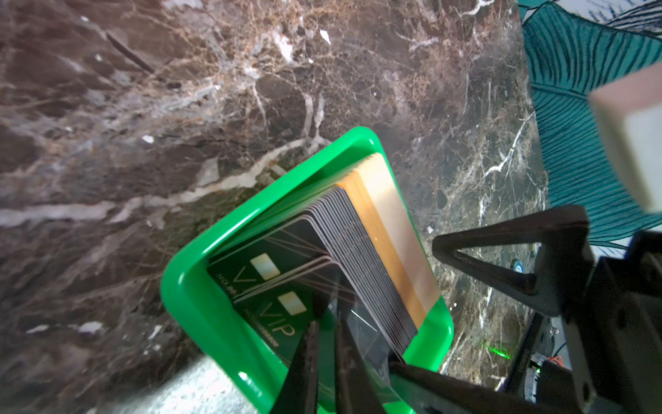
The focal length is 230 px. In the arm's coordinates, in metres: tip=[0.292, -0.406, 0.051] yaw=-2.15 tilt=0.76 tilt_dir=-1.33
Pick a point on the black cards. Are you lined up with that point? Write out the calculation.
Black cards: pixel (358, 251)
Going straight down, the gripper lands at: (285, 306)
Offset right in the picture ≈ 0.012 m
Offset up in the picture ≈ 0.032 m
Picture right, in the arm's axes = (cos(yaw), sin(yaw)) = (cos(-2.15), sin(-2.15)) = (-0.547, -0.837)
Picture up, in the arm's axes = (-sin(yaw), cos(yaw)) = (0.837, -0.547)
Move = offset right × picture right + offset up × picture up = 0.012 × (-0.547, -0.837) + 0.032 × (0.837, -0.547) = (0.020, -0.028) m
New position = tip + move = (0.292, -0.406) + (0.020, -0.028) = (0.312, -0.434) m
Length of the move = √(0.020² + (-0.028)²) = 0.034 m
Lined up (within 0.02 m)? 0.034 ≥ 0.02, so no
